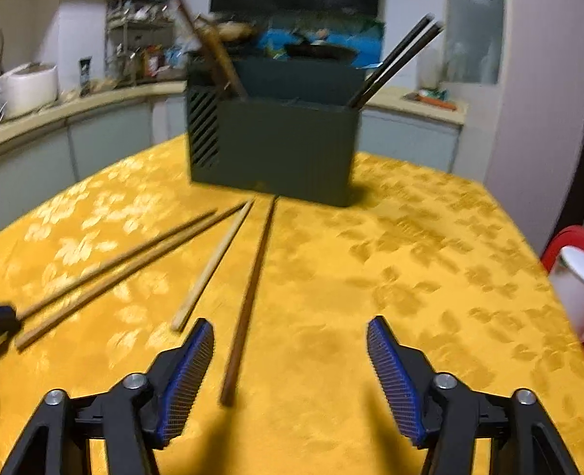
farther from camera (the surface at [456, 392] vs the surface at [265, 29]) ... surface at [265, 29]
the surface at [326, 392] range from camera (meters) ... 0.143
the surface at [201, 368] depth value (meters) ... 0.098
the surface at [313, 397] range from camera (meters) ... 0.140
sensor-to-surface at [275, 279] distance (meters) ... 0.222
the surface at [423, 418] depth estimate (meters) ... 0.061
distance between the surface at [313, 397] and the surface at [456, 392] (meters) ... 0.092
